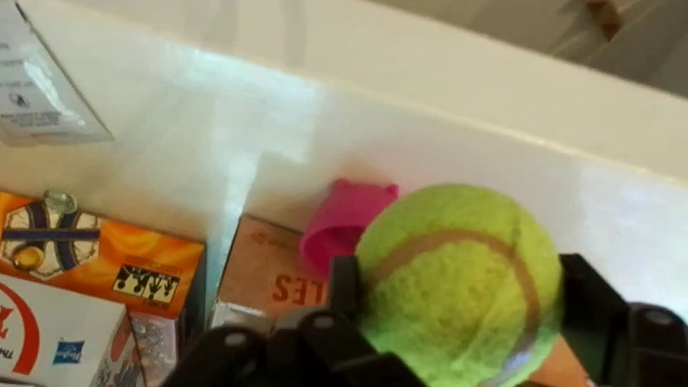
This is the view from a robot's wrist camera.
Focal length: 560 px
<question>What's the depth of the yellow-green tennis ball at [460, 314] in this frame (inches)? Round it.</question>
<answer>5in.</answer>
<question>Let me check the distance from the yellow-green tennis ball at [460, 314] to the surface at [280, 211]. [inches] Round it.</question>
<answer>8in.</answer>
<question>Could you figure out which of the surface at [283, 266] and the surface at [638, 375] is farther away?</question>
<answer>The surface at [283, 266].</answer>
